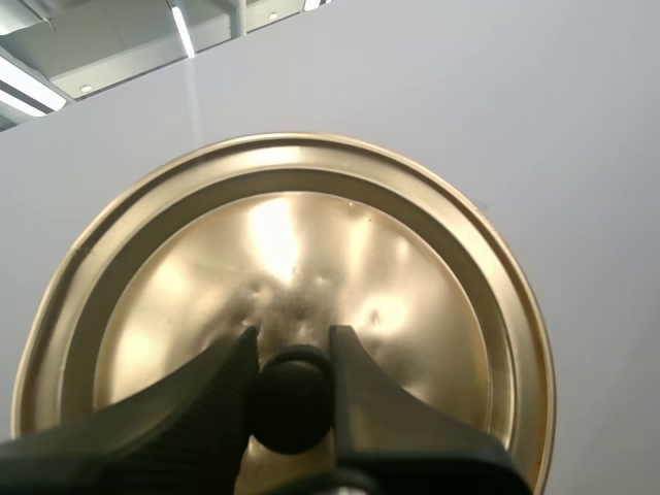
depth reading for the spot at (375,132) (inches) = 14.5
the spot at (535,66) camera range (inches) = 15.2
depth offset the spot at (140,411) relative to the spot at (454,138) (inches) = -12.0
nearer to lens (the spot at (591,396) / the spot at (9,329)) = spot at (9,329)
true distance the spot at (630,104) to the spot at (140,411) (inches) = 19.3
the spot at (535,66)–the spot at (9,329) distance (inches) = 20.7
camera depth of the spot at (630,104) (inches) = 15.6
